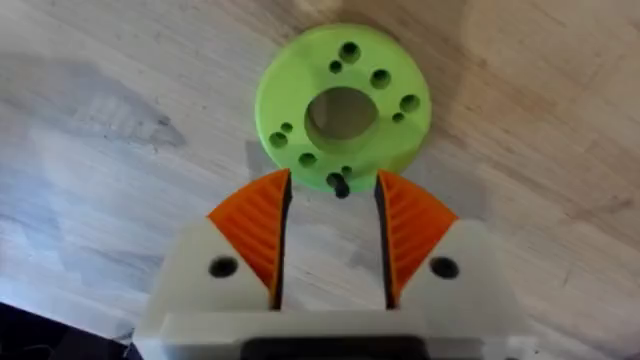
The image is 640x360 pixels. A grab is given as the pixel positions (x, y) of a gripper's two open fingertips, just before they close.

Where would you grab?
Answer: [[240, 102], [336, 107]]

